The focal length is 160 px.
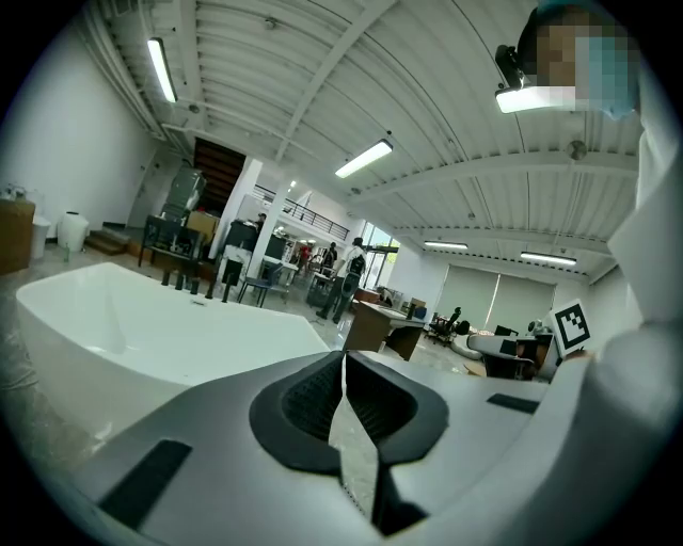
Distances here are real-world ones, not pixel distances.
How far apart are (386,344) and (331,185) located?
11.518ft

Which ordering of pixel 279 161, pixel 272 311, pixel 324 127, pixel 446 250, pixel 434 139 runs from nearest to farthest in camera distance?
pixel 272 311 < pixel 434 139 < pixel 324 127 < pixel 279 161 < pixel 446 250

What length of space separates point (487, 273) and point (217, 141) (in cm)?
743.5

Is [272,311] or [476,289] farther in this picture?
[476,289]

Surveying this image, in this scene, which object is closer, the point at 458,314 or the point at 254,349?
the point at 254,349

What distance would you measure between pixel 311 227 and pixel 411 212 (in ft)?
8.972

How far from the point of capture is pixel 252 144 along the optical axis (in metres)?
2.389

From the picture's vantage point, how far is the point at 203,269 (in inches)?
93.45

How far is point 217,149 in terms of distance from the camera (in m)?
2.482

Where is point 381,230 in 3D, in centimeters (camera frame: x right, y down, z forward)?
(119.4, -123.6, 484.4)

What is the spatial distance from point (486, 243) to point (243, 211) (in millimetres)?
6315

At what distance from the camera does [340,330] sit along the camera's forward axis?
2.815m

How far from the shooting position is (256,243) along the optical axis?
288.2cm

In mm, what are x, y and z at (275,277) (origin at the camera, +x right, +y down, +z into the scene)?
(-1004, 110, 2291)

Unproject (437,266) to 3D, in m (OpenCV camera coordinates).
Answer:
(2.913, -0.136, 4.575)

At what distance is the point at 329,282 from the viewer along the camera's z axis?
339.1cm

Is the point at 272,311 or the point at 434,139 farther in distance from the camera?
the point at 434,139

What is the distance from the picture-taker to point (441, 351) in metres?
3.261

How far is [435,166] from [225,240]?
3930mm

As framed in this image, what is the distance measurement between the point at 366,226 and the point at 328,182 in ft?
6.526

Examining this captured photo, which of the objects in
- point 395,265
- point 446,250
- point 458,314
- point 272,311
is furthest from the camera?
point 395,265

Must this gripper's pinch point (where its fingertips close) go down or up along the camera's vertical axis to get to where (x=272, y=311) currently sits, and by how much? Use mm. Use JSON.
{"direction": "down", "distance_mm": 242}

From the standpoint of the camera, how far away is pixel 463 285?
14.206 feet

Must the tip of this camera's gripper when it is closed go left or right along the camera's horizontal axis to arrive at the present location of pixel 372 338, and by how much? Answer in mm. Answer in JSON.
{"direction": "right", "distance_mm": 285}

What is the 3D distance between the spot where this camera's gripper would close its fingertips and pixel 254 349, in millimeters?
677

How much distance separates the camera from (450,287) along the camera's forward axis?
15.130 feet

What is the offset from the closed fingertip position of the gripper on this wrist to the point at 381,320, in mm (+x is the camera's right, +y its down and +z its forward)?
(360, 429, 1372)
